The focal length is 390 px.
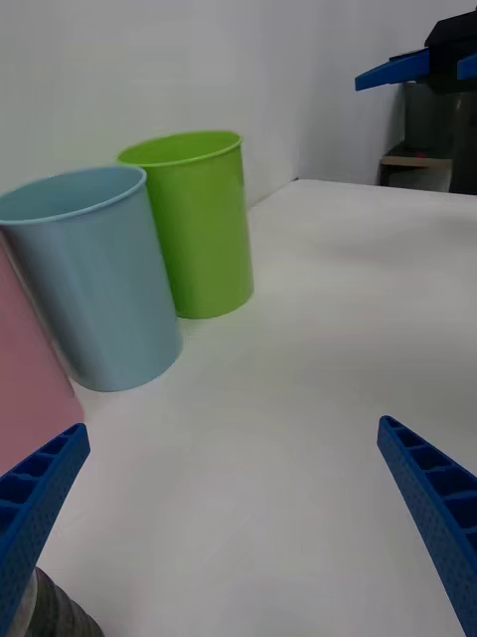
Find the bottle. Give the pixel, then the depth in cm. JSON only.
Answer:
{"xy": [58, 613], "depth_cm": 21.9}

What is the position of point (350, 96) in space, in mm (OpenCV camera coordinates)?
(319, -633, 1093)

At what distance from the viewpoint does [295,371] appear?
449 mm

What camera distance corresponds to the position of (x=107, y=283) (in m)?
0.387

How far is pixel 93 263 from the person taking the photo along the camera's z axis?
369 mm

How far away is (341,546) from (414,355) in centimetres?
23.1

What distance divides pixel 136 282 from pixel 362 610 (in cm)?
33.5

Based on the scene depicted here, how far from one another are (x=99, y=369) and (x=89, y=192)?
0.211 m

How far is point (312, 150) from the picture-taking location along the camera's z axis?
39.60 inches

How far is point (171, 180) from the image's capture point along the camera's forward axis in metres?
0.440

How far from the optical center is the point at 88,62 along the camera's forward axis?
19.77 inches

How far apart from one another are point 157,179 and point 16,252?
17.0 cm

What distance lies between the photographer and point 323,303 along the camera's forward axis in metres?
0.556

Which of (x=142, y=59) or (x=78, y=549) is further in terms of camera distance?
(x=142, y=59)

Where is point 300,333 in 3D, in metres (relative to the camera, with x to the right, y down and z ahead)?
(0.082, 0.017, 0.505)

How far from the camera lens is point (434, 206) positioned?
770 mm

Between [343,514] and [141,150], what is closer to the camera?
[343,514]

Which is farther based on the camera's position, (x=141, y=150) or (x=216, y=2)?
(x=216, y=2)
